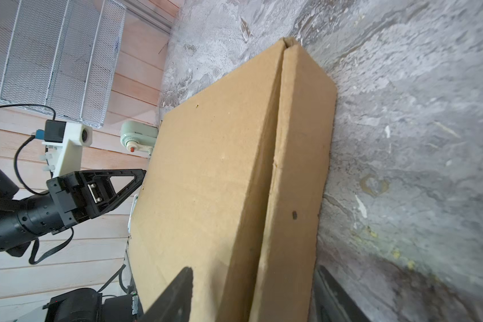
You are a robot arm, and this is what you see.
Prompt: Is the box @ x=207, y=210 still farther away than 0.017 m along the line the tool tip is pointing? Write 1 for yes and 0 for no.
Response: 1

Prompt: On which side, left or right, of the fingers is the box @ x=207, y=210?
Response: Left

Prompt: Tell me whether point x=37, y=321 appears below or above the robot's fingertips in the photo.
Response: Below

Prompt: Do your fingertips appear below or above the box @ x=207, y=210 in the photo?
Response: Below

